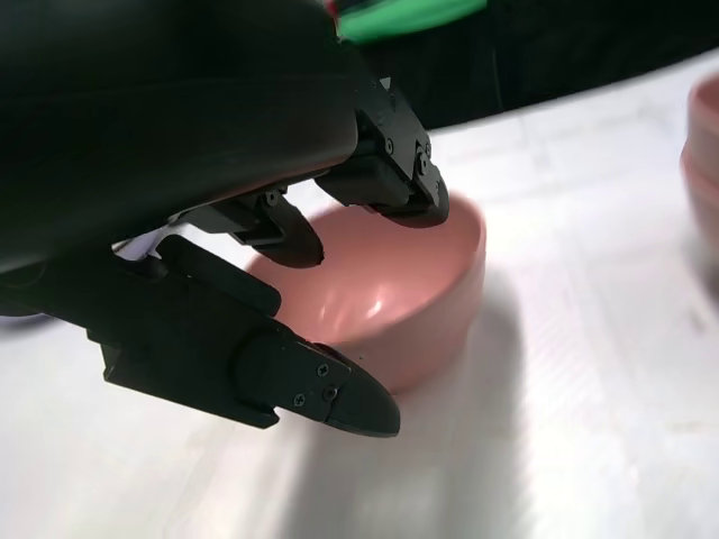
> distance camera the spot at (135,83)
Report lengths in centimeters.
About 5.6 centimeters
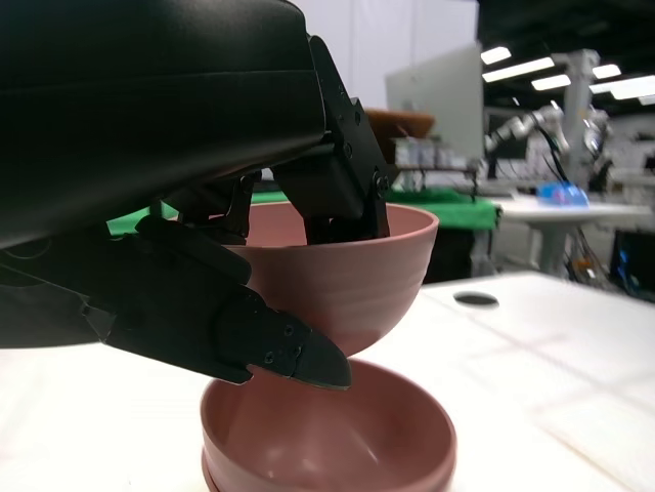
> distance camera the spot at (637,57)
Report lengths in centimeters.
About 456.6 centimeters
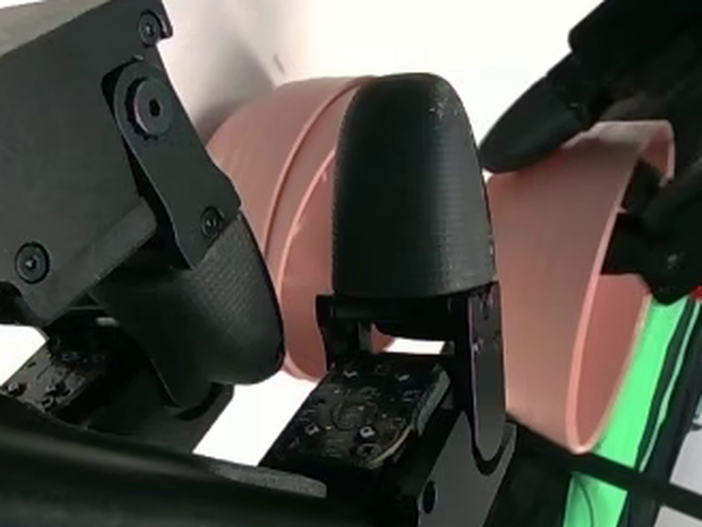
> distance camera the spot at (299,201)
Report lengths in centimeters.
About 28.6 centimeters
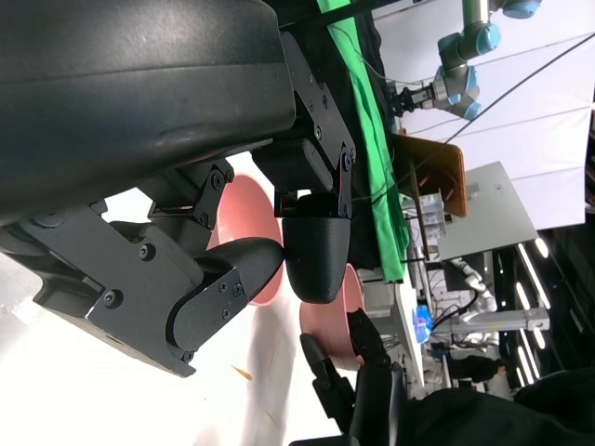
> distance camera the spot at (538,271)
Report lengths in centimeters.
About 514.2 centimeters
